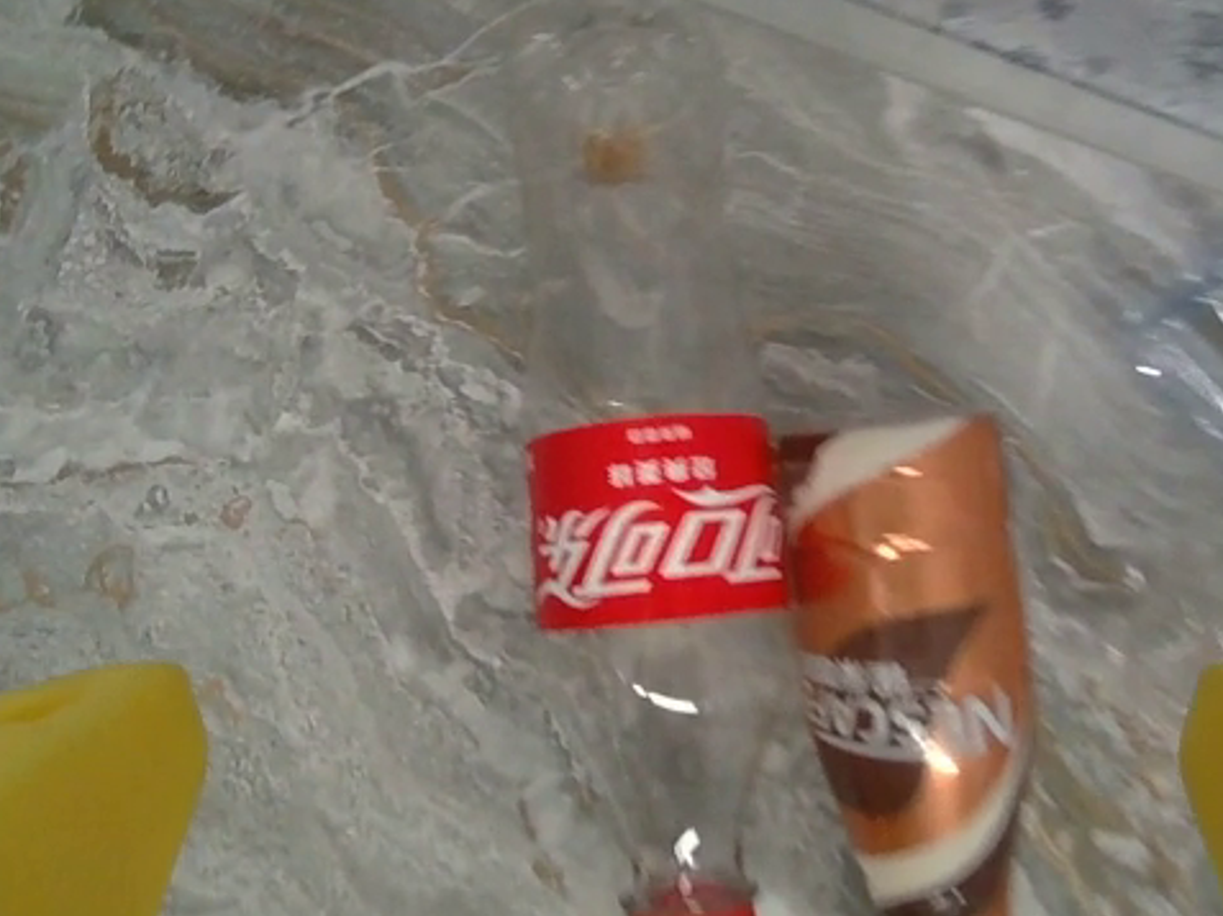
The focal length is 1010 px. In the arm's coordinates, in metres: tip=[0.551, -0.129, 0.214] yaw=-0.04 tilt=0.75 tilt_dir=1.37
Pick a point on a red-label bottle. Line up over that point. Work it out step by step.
Red-label bottle: pixel (652, 552)
Going straight down, the gripper lands at: (590, 674)
Gap right in the picture ≈ 0.010 m
Gap up in the picture ≈ 0.027 m
Picture right, in the arm's axes = (cos(yaw), sin(yaw)) = (cos(-0.04), sin(-0.04)) = (0.999, -0.040)
Picture up, in the arm's axes = (-sin(yaw), cos(yaw)) = (0.040, 0.999)
Move = gap right * picture right + gap up * picture up = 0.010 * (0.999, -0.040) + 0.027 * (0.040, 0.999) = (0.011, 0.027) m
Goal = tip + move = (0.551, -0.129) + (0.011, 0.027) = (0.562, -0.102) m
Length of the move = sqrt(0.011^2 + 0.027^2) = 0.029 m
Lined up to begin with (within 0.02 m)? 0.029 >= 0.02, so no
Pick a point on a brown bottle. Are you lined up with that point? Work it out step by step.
Brown bottle: pixel (906, 650)
Going straight down, the gripper lands at: (590, 674)
Gap right in the picture ≈ 0.068 m
Gap up in the picture ≈ 0.007 m
Picture right, in the arm's axes = (cos(yaw), sin(yaw)) = (cos(-0.04), sin(-0.04)) = (0.999, -0.040)
Picture up, in the arm's axes = (-sin(yaw), cos(yaw)) = (0.040, 0.999)
Move = gap right * picture right + gap up * picture up = 0.068 * (0.999, -0.040) + 0.007 * (0.040, 0.999) = (0.068, 0.004) m
Goal = tip + move = (0.551, -0.129) + (0.068, 0.004) = (0.619, -0.125) m
Length of the move = sqrt(0.068^2 + 0.004^2) = 0.068 m
Lined up (within 0.02 m)? 0.068 >= 0.02, so no
